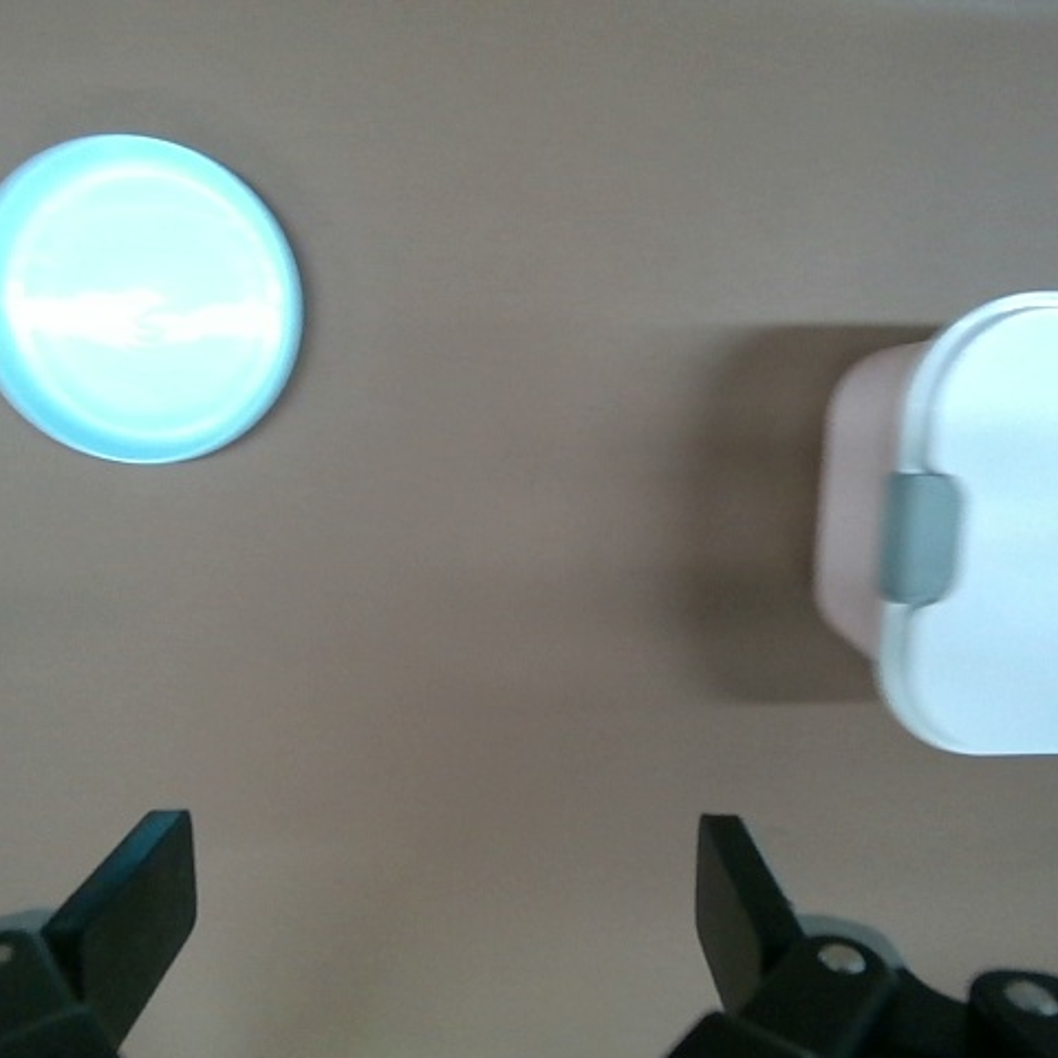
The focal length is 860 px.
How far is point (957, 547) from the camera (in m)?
0.417
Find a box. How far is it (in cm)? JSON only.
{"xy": [1030, 519], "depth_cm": 41.9}
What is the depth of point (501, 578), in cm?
56.2
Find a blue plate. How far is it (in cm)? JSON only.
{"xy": [133, 298], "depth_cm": 50.3}
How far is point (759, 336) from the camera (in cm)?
54.6
